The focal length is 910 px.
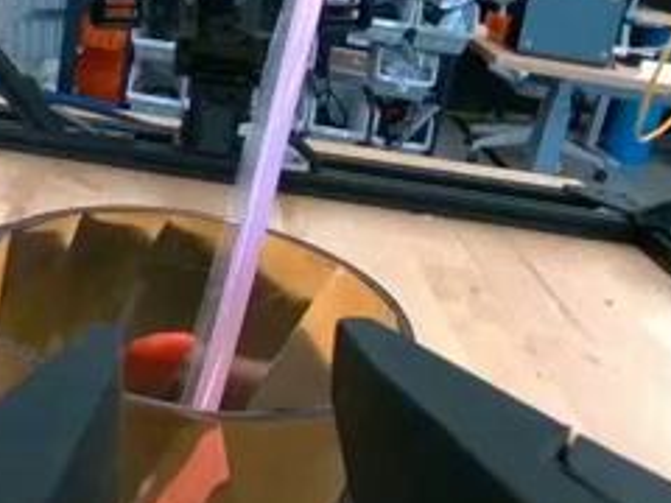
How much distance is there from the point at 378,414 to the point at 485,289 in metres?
0.576

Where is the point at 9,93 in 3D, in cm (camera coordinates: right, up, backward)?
(-27.0, 13.1, -71.2)

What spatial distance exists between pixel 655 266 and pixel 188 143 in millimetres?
384

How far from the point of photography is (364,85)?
2463 millimetres

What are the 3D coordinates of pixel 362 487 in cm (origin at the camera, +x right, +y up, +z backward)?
(0.2, -2.5, -9.9)

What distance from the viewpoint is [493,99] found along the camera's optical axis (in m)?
3.938

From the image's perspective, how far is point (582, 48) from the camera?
8.051 feet

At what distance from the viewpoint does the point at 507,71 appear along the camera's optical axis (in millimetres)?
2358

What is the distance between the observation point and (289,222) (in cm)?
70.6

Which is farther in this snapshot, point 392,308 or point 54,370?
point 392,308

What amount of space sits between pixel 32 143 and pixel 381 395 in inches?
27.27

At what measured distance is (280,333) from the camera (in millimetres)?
220

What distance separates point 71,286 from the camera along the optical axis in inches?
8.21

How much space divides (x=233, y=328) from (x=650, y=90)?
234.6cm

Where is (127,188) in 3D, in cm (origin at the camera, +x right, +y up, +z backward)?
(-16.4, 4.9, -69.6)

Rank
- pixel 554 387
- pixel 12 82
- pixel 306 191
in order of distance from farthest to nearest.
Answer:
pixel 306 191 → pixel 12 82 → pixel 554 387

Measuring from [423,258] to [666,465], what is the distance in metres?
0.246

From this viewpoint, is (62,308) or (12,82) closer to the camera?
(62,308)

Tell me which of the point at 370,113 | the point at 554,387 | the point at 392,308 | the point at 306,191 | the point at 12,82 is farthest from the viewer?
the point at 370,113

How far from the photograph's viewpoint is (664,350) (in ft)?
2.068

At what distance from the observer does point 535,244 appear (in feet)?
2.550

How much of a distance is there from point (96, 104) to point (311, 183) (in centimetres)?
22.9

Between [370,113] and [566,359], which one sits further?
[370,113]
